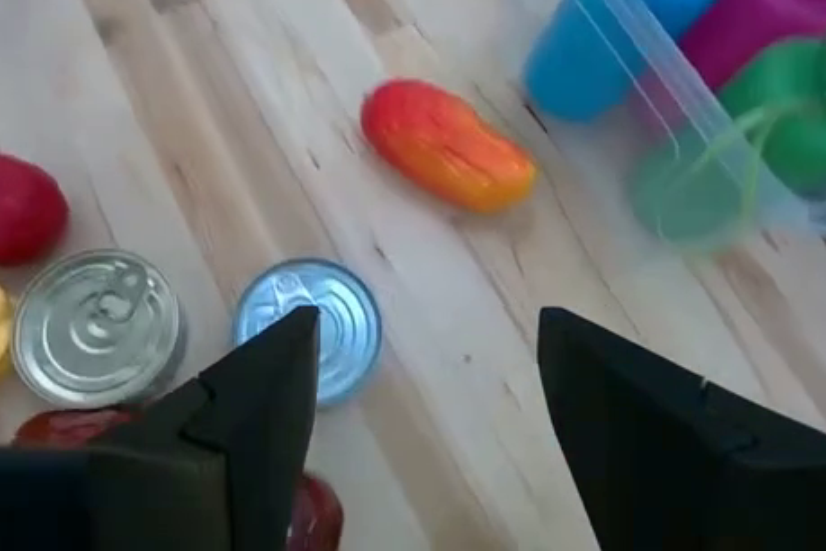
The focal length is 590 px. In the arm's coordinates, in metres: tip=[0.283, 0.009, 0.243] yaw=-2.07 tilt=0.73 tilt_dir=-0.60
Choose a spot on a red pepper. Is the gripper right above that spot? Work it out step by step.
Red pepper: pixel (0, 211)
Where the gripper would land: (356, 417)
Error right in the image ≈ -0.197 m
Error up in the image ≈ 0.101 m
Image right, in the arm's axes = (cos(yaw), sin(yaw)) = (cos(-2.07), sin(-2.07)) = (-0.479, -0.878)
Image up, in the arm's axes = (-sin(yaw), cos(yaw)) = (0.878, -0.479)
Move = error right × image right + error up × image up = -0.197 × (-0.479, -0.878) + 0.101 × (0.878, -0.479) = (0.183, 0.125) m
Goal = tip + move = (0.283, 0.009) + (0.183, 0.125) = (0.466, 0.134) m
Length of the move = √(0.183² + 0.125²) = 0.222 m
Lined up (within 0.02 m)? 0.222 ≥ 0.02, so no
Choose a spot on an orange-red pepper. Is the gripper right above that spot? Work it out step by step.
Orange-red pepper: pixel (429, 134)
Where the gripper would land: (356, 417)
Error right in the image ≈ 0.039 m
Error up in the image ≈ 0.162 m
Image right, in the arm's axes = (cos(yaw), sin(yaw)) = (cos(-2.07), sin(-2.07)) = (-0.479, -0.878)
Image up, in the arm's axes = (-sin(yaw), cos(yaw)) = (0.878, -0.479)
Move = error right × image right + error up × image up = 0.039 × (-0.479, -0.878) + 0.162 × (0.878, -0.479) = (0.124, -0.112) m
Goal = tip + move = (0.283, 0.009) + (0.124, -0.112) = (0.407, -0.103) m
Length of the move = √(0.124² + (-0.112)²) = 0.167 m
Lined up (within 0.02 m)? 0.167 ≥ 0.02, so no
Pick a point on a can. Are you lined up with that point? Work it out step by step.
Can: pixel (99, 325)
Where the gripper would land: (356, 417)
Error right in the image ≈ -0.141 m
Error up in the image ≈ 0.044 m
Image right, in the arm's axes = (cos(yaw), sin(yaw)) = (cos(-2.07), sin(-2.07)) = (-0.479, -0.878)
Image up, in the arm's axes = (-sin(yaw), cos(yaw)) = (0.878, -0.479)
Move = error right × image right + error up × image up = -0.141 × (-0.479, -0.878) + 0.044 × (0.878, -0.479) = (0.106, 0.103) m
Goal = tip + move = (0.283, 0.009) + (0.106, 0.103) = (0.389, 0.112) m
Length of the move = √(0.106² + 0.103²) = 0.148 m
Lined up (within 0.02 m)? 0.148 ≥ 0.02, so no
